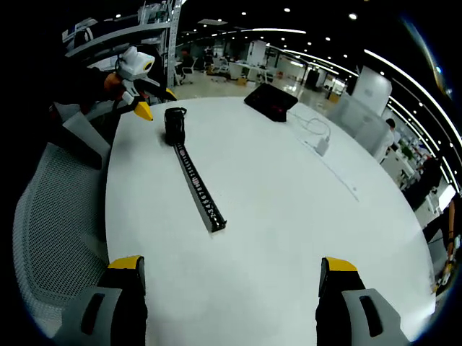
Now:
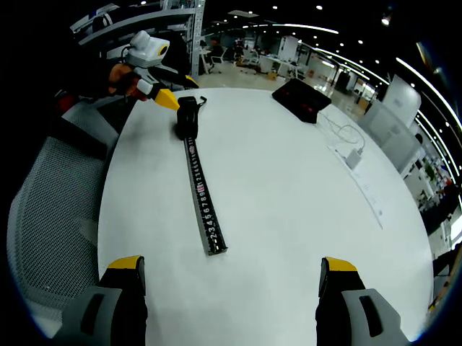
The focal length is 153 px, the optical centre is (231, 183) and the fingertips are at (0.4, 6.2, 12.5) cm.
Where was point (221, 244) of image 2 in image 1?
[220, 221]
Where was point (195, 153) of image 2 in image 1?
[186, 155]
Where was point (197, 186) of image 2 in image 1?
[192, 180]
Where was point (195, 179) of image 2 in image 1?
[189, 175]
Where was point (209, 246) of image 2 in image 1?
[212, 223]
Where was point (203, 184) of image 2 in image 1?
[197, 178]
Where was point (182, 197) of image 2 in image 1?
[181, 191]
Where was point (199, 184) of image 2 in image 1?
[194, 178]
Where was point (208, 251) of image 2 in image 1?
[211, 229]
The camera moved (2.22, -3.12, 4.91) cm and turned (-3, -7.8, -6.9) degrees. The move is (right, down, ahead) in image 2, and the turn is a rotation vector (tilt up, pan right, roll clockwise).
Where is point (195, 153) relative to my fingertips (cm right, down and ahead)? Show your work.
Match in image 1: (186, 155)
Lens distortion: too large to triangulate
Estimated depth ≈ 27.8 cm
Right of the camera ≈ -6.8 cm
Down from the camera ≈ -5.6 cm
From the fingertips = (right, down, depth) − fingertips = (-6.8, -5.6, 27.8) − (0.4, 6.2, 12.5) = (-7.2, -11.8, 15.3) cm
Between the fingers? no
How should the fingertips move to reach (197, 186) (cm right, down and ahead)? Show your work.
Match in image 1: (192, 180)
Lens distortion: small
Corrected for the turn = (192, 180) rotated by (3, 7.8, 6.9) degrees = (215, 169)
Disparity in x = 215 − 197 = 18 px
Pixels from centre = 215 − 231 = -16 px
Depth = (focal length × move right − pixels from centre × move ahead) / disparity = (153 × 2.22 − (-16) × 4.91) / 18 = (339.66 − (-78.56)) / 18 = 418.22 / 18 = 23.2 cm
Right of the camera = (x − centre x) × depth / focal length = (197 − 231) × 23.2 / 153 = -5.2 cm
Down from the camera = (y − centre y) × depth / focal length = (186 − 183) × 23.2 / 153 = 0.5 cm
From the fingertips = (right, down, depth) − fingertips = (-5.2, 0.5, 23.2) − (0.4, 6.2, 12.5) = (-5.6, -5.7, 10.7) cm
Between the fingers? no
